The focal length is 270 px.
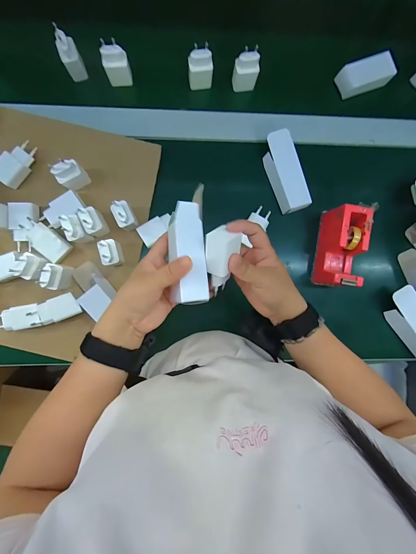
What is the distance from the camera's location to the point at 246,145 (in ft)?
1.545

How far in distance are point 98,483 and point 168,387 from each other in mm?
91

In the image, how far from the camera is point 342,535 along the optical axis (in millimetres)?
136

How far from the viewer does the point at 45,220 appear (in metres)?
0.445

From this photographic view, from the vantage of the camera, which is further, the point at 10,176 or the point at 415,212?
the point at 415,212

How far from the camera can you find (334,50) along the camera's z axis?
695 mm

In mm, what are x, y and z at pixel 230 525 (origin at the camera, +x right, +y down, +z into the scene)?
(12, 132, 141)

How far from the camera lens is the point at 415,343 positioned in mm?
476

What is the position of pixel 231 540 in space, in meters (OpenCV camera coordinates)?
(0.012, 0.134, 0.136)

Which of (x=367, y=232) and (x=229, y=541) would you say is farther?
(x=367, y=232)

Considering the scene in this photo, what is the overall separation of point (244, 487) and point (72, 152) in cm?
56.2

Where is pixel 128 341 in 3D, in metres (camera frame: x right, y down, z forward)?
(-0.087, 0.070, 0.291)

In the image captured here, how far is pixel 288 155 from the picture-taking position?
1.490 ft

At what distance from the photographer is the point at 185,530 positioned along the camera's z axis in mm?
137

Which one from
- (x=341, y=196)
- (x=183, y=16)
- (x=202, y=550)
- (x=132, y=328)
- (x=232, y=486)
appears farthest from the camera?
(x=183, y=16)

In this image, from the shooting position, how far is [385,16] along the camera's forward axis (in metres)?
0.716

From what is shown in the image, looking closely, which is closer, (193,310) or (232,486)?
(232,486)

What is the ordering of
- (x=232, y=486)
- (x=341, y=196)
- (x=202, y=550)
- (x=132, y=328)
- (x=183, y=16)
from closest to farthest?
1. (x=202, y=550)
2. (x=232, y=486)
3. (x=132, y=328)
4. (x=341, y=196)
5. (x=183, y=16)

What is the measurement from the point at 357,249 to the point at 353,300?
0.402ft

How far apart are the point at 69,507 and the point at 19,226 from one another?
41.3 centimetres

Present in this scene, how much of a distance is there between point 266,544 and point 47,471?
8.88 inches

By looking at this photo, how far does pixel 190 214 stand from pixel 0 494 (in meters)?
0.325

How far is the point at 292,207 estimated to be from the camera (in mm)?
455
